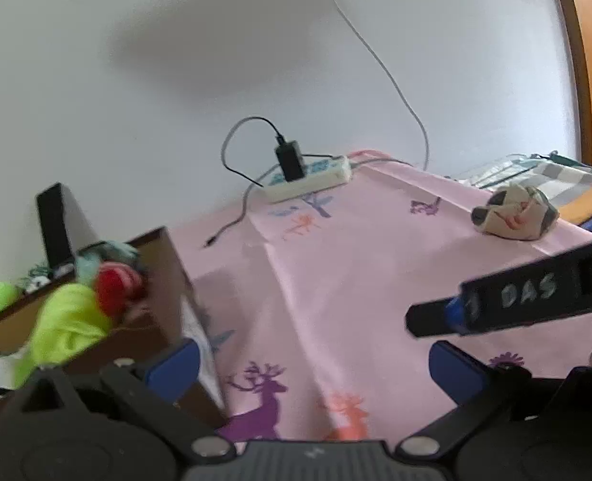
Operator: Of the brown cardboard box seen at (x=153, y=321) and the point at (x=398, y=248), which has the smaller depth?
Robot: The brown cardboard box seen at (x=153, y=321).
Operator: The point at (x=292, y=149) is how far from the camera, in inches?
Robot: 24.5 inches.
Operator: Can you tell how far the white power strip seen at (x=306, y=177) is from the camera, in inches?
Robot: 25.5 inches.
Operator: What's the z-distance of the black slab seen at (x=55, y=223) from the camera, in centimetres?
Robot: 59.7 centimetres.
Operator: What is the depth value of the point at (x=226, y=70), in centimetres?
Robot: 65.5 centimetres.
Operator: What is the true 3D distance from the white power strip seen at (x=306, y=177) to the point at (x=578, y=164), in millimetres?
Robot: 605 millimetres.
